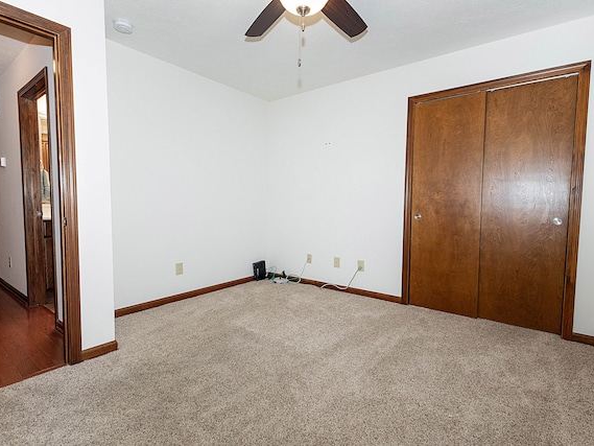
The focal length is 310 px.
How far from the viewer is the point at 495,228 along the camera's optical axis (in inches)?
108

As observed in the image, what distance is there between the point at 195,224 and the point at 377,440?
2.70 meters

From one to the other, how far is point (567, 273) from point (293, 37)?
284cm

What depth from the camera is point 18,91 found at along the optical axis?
2.96 m

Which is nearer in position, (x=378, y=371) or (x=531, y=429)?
(x=531, y=429)

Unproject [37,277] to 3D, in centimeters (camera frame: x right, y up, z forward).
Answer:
(-256, -53, 308)

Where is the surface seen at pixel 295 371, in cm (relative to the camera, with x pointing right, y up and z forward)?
(-1, -92, 195)

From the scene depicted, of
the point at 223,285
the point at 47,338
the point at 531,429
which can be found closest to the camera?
the point at 531,429

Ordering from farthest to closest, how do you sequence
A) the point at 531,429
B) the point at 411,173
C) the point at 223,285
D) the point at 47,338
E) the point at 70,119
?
the point at 223,285 → the point at 411,173 → the point at 47,338 → the point at 70,119 → the point at 531,429

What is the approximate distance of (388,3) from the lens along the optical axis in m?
2.15

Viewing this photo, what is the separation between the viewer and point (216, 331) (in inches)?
99.7

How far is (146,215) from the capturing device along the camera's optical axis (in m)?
3.03

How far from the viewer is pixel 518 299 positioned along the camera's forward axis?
265 centimetres

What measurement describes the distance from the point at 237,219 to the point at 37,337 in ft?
7.18

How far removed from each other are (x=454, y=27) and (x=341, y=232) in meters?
2.16

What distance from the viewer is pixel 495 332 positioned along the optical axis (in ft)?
8.34

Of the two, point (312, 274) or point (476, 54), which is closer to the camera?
point (476, 54)

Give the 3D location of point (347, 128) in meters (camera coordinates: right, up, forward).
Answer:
(0.57, 1.07, 3.58)

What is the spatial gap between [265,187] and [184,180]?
4.17 feet

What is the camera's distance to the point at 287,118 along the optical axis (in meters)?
4.10

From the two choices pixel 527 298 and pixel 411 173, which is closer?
pixel 527 298

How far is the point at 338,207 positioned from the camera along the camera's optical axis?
371 centimetres

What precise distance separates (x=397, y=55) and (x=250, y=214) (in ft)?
7.97
